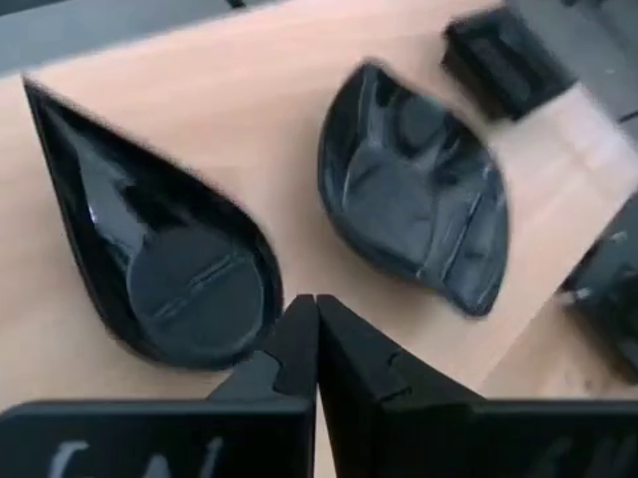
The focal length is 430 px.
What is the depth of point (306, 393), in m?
0.061
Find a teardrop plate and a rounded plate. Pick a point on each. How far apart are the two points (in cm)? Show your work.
Teardrop plate: pixel (149, 252), depth ~ 12.7 cm
Rounded plate: pixel (415, 186), depth ~ 16.8 cm
Offset in the image plane ~ 9.5 cm
Depth offset = 16.8 - 12.7 = 4.1 cm
Total distance = sqrt(offset in the image plane**2 + depth offset**2) = sqrt(9.5**2 + 4.1**2) = 10.3 cm
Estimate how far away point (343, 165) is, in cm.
15.7
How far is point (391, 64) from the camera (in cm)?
22.3
